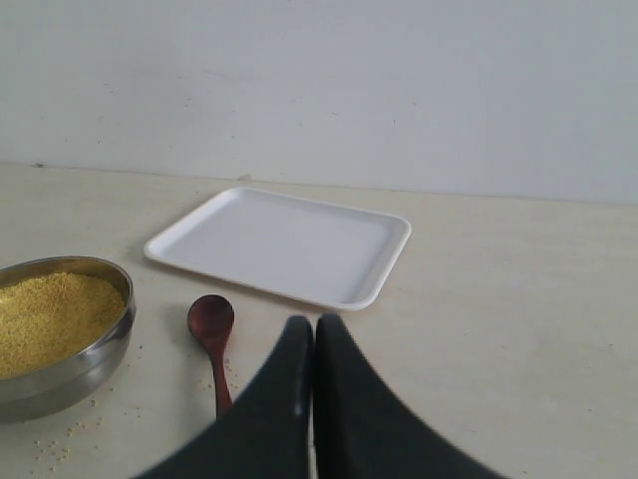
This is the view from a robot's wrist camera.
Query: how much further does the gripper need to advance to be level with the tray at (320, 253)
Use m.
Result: 0.386
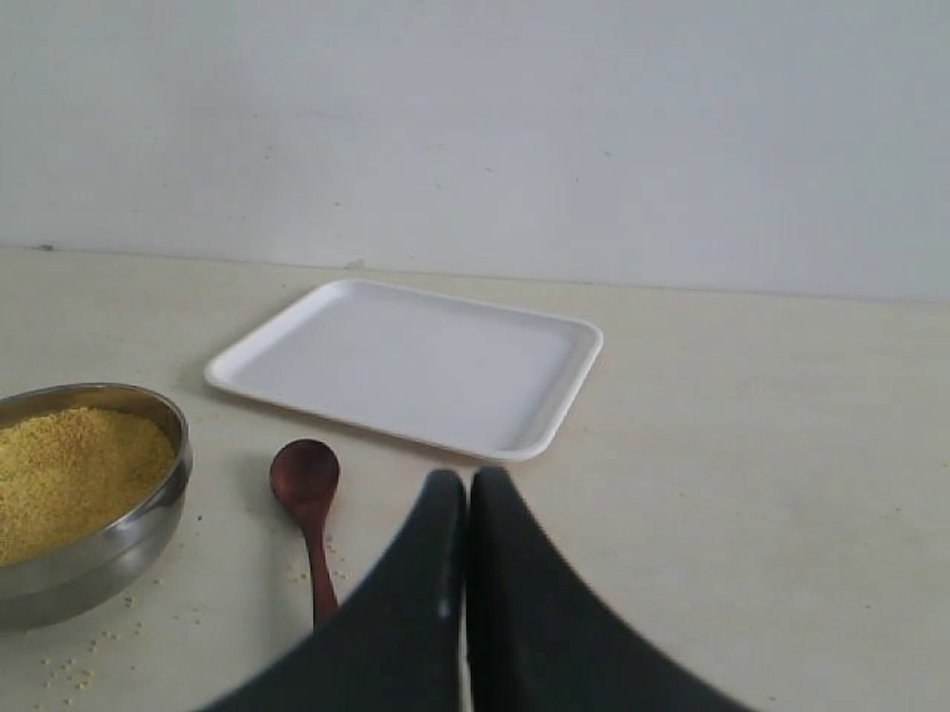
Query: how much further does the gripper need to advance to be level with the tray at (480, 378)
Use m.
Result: 0.384
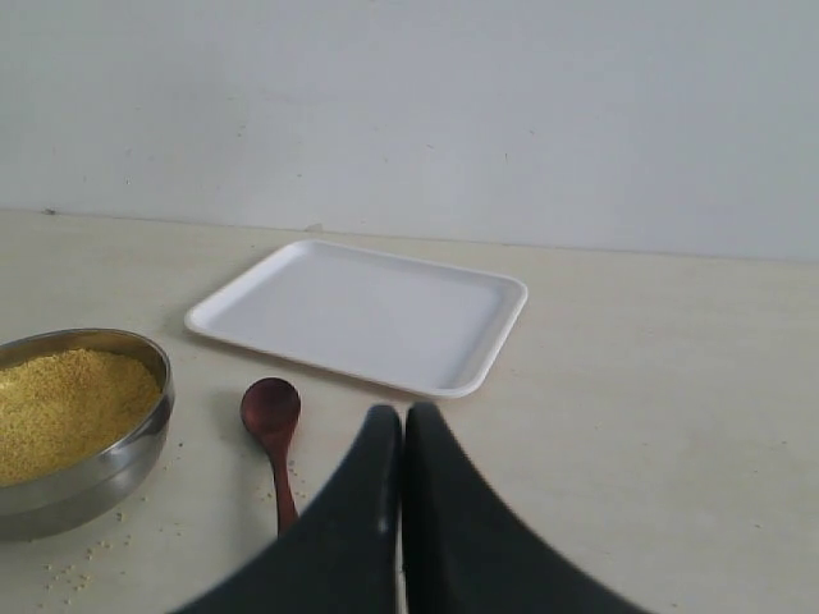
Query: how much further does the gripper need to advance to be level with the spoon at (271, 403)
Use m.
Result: 0.273
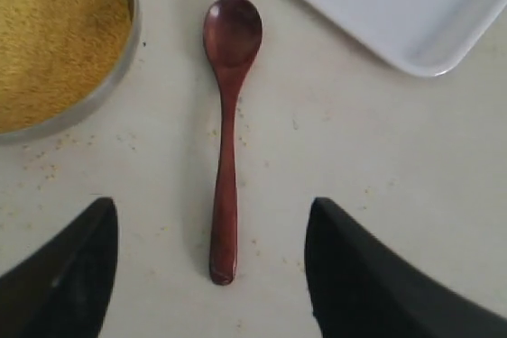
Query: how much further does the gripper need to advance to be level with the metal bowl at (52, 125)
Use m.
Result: 0.107
